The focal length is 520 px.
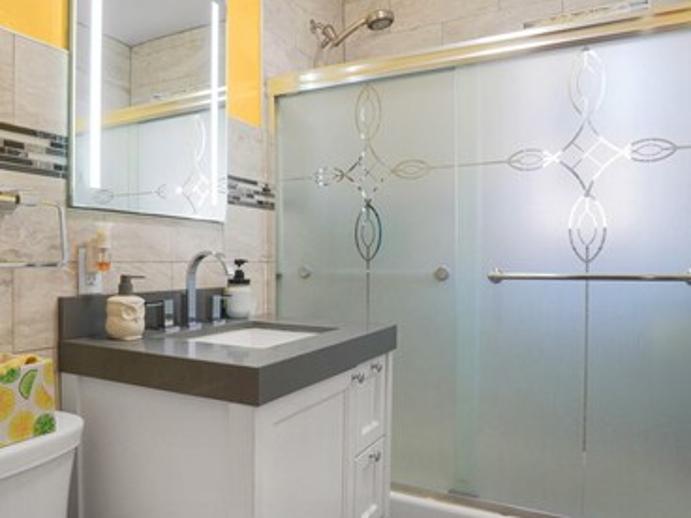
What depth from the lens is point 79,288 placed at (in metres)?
1.28

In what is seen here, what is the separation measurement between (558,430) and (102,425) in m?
1.40

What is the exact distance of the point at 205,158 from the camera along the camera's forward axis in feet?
5.68

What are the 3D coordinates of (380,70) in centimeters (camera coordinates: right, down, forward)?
(12, -71, 199)

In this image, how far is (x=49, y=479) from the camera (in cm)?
95

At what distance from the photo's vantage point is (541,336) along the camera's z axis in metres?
1.78

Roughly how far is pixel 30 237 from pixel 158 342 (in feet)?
1.28

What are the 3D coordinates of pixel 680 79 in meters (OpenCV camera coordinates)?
(0.98, -0.53, 1.64)

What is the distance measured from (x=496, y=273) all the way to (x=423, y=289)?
27 cm

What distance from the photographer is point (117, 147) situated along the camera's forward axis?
139cm

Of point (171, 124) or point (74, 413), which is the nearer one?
point (74, 413)

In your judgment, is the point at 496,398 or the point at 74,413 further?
the point at 496,398

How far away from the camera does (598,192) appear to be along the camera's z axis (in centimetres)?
172

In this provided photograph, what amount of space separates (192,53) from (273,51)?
0.54 meters

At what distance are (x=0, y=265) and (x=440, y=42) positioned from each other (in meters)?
2.18

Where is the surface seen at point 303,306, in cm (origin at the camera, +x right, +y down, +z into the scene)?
(-18, 20, 213)

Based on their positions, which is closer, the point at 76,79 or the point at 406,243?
the point at 76,79

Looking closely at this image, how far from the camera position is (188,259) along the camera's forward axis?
1.66m

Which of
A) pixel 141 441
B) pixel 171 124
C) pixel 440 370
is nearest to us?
pixel 141 441

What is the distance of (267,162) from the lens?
2.11m

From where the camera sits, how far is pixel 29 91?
117 cm

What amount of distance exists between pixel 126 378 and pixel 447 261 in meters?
1.20

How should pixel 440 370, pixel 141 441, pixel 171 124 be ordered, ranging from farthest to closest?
pixel 440 370 → pixel 171 124 → pixel 141 441
